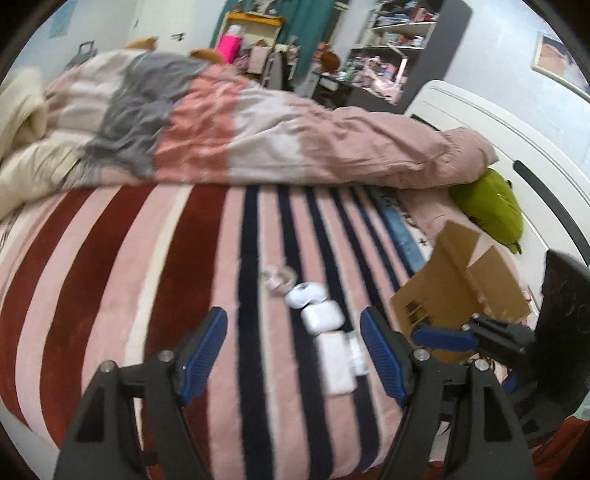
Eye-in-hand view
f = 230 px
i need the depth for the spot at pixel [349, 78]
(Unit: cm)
roughly 131.6 centimeters
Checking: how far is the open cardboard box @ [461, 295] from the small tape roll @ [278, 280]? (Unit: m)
roughly 0.240 meters
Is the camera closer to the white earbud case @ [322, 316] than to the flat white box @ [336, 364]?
no
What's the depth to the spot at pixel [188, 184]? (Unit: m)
roughly 0.407 meters
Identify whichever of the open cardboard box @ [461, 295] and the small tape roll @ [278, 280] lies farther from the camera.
the small tape roll
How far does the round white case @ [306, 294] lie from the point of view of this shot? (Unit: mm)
roughly 315 millimeters
